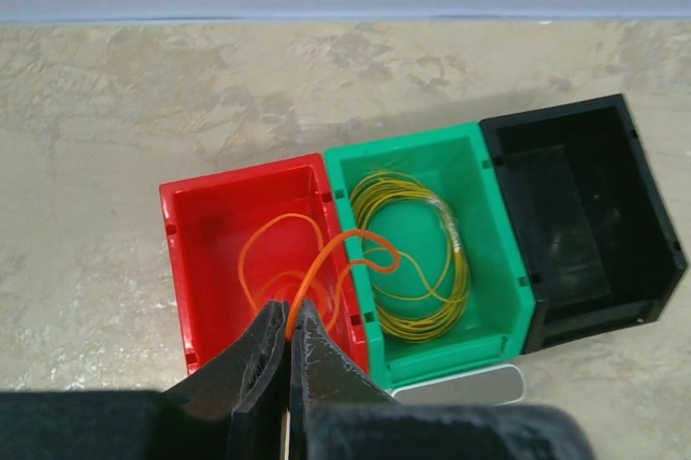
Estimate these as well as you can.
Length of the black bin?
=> 0.180 m
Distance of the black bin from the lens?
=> 0.408 m
